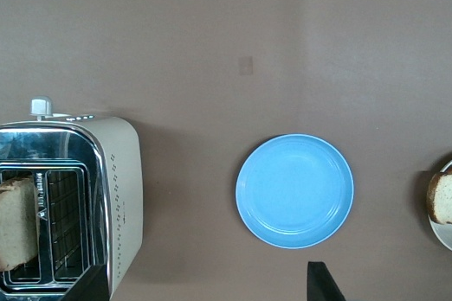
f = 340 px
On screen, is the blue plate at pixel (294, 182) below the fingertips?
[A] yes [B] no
B
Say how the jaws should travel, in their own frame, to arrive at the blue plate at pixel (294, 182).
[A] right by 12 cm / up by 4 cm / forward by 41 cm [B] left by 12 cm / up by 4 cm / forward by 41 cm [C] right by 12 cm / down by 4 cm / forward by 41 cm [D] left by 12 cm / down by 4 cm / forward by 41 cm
C
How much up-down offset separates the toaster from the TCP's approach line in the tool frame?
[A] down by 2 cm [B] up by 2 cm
B
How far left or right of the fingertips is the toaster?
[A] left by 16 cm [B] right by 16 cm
A
